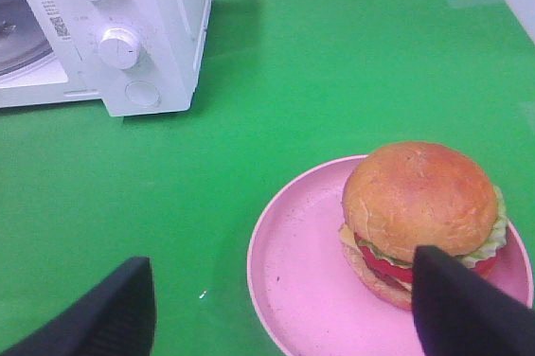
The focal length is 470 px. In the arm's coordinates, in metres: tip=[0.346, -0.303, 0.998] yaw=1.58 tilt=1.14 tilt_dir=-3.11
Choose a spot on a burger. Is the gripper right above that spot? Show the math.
Burger: pixel (418, 200)
Spot straight below the gripper: below the image
Gap right in the image ≈ 0.093 m
Gap up in the image ≈ 0.147 m
Image right, in the arm's axes = (cos(yaw), sin(yaw)) = (cos(1.58), sin(1.58)) = (-0.009, 1.000)
Image up, in the arm's axes = (-sin(yaw), cos(yaw)) = (-1.000, -0.009)
Move = gap right * image right + gap up * image up = 0.093 * (-0.009, 1.000) + 0.147 * (-1.000, -0.009) = (-0.148, 0.092) m
New position = tip + move = (0.346, -0.303) + (-0.148, 0.092) = (0.198, -0.211) m
Length of the move = sqrt((-0.148)^2 + 0.092^2) = 0.174 m
Lined up (within 0.02 m)? 0.174 >= 0.02, so no
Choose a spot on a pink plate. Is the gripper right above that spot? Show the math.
Pink plate: pixel (304, 299)
Spot straight below the gripper: below the image
Gap right in the image ≈ 0.014 m
Gap up in the image ≈ 0.125 m
Image right, in the arm's axes = (cos(yaw), sin(yaw)) = (cos(1.58), sin(1.58)) = (-0.009, 1.000)
Image up, in the arm's axes = (-sin(yaw), cos(yaw)) = (-1.000, -0.009)
Move = gap right * image right + gap up * image up = 0.014 * (-0.009, 1.000) + 0.125 * (-1.000, -0.009) = (-0.125, 0.013) m
New position = tip + move = (0.346, -0.303) + (-0.125, 0.013) = (0.221, -0.290) m
Length of the move = sqrt((-0.125)^2 + 0.013^2) = 0.126 m
Lined up (within 0.02 m)? 0.126 >= 0.02, so no
